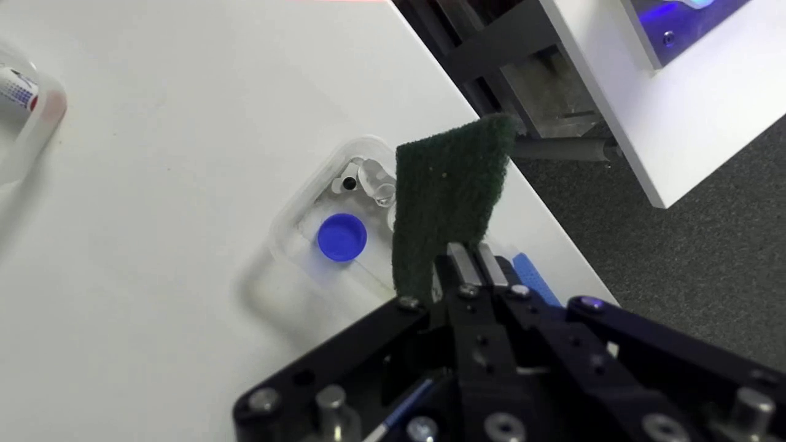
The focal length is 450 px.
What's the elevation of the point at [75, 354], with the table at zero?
0.0cm.
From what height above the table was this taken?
36.3cm.
